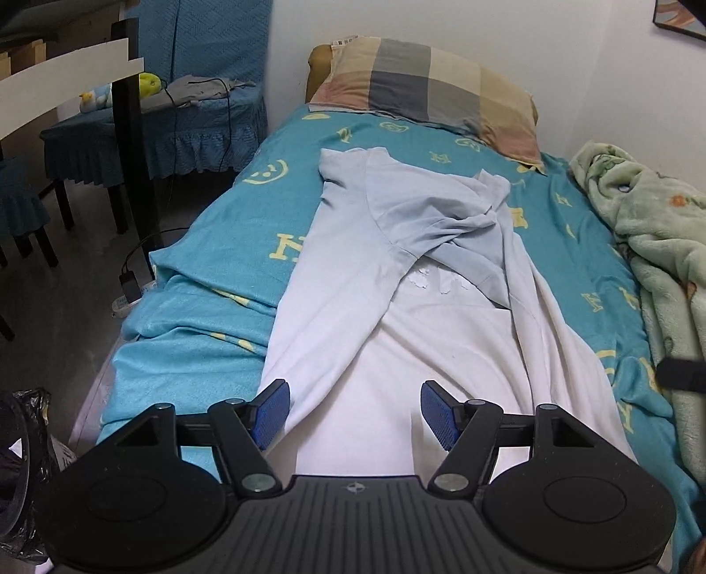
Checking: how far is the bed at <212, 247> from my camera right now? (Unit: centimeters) 33 centimeters
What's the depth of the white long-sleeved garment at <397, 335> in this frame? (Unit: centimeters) 24 centimeters
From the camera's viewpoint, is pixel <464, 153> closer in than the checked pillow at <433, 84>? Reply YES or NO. YES
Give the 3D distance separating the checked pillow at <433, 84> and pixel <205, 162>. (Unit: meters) 0.73 meters
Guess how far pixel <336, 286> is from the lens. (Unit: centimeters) 26 centimeters
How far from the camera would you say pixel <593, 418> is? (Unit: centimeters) 22 centimeters
